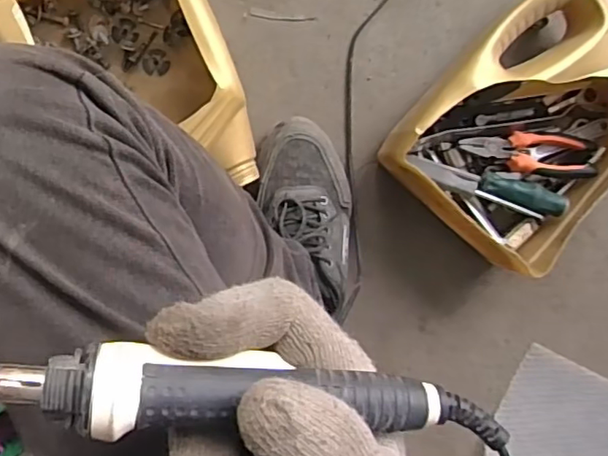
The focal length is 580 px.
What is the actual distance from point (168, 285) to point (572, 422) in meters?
0.680

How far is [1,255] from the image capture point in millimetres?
242

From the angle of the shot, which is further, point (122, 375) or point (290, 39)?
point (290, 39)

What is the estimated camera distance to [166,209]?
290mm

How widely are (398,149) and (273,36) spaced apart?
19.9 cm

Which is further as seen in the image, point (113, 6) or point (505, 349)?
point (505, 349)

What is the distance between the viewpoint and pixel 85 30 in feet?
2.017

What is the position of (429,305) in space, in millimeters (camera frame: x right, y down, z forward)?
(147, 90, 736)

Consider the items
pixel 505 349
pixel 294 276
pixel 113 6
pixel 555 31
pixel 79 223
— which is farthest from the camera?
pixel 505 349

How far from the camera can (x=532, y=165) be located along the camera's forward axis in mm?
682

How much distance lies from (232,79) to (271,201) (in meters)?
0.135

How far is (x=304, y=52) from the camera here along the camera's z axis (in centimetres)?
66.6

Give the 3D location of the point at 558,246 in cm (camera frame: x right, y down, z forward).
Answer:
(26.9, 1.6, 66.5)

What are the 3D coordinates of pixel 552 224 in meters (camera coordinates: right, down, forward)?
(0.276, -0.008, 0.696)

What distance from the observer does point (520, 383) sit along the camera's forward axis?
0.761m

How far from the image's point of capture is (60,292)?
0.809ft

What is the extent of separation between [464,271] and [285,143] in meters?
0.282

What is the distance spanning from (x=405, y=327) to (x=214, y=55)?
0.394 metres

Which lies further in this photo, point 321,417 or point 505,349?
point 505,349

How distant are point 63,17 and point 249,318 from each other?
54.5 centimetres

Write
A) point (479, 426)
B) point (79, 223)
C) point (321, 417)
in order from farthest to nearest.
point (79, 223) > point (479, 426) > point (321, 417)

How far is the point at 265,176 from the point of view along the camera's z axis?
633mm

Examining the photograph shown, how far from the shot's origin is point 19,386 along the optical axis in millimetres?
187
